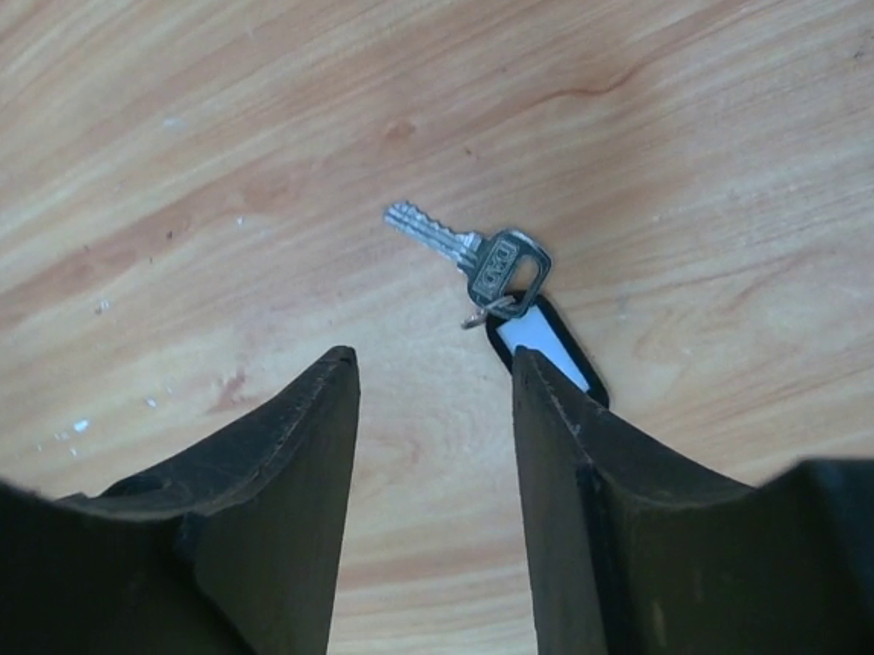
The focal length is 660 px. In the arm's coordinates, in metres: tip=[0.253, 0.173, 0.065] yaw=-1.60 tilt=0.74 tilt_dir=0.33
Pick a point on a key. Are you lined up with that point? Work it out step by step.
Key: at (489, 258)
Spot straight below the gripper: (472, 312)
Offset right in the picture ≈ 0.006 m
Offset up in the picture ≈ 0.017 m
Picture right, in the arm's axes = (cos(yaw), sin(yaw)) = (cos(-1.60), sin(-1.60)) = (-0.029, -1.000)
Picture up, in the arm's axes = (-sin(yaw), cos(yaw)) = (1.000, -0.029)
Move = offset right × picture right + offset up × picture up = 0.006 × (-0.029, -1.000) + 0.017 × (1.000, -0.029) = (0.017, -0.006) m
Goal = tip + move = (0.253, 0.173) + (0.017, -0.006) = (0.270, 0.167) m
Length of the move = √(0.017² + (-0.006)²) = 0.018 m
Lined up (within 0.02 m)? 0.018 < 0.02, so yes
